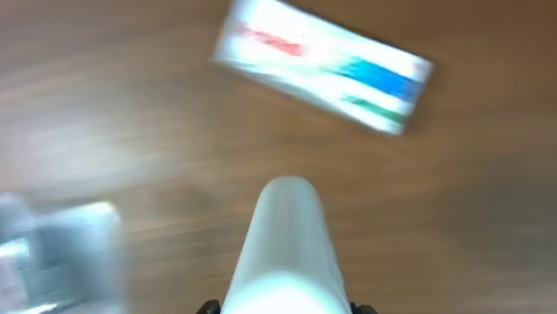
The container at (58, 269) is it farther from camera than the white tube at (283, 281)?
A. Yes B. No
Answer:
A.
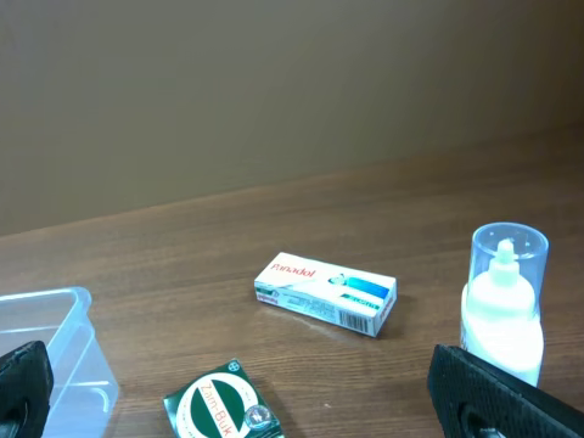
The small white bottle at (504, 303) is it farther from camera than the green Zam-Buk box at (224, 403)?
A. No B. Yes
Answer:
A.
